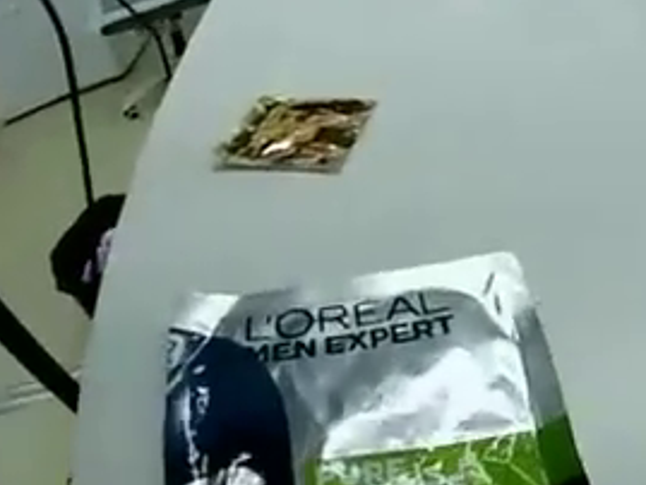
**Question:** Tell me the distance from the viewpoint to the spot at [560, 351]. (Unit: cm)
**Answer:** 13.7

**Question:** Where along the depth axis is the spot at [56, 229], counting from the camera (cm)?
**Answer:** 151.4

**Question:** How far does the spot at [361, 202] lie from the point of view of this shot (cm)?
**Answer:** 19.9

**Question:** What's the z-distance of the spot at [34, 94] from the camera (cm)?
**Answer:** 213.8

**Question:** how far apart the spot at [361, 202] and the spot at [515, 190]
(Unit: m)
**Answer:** 0.061

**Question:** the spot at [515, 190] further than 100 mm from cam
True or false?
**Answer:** true

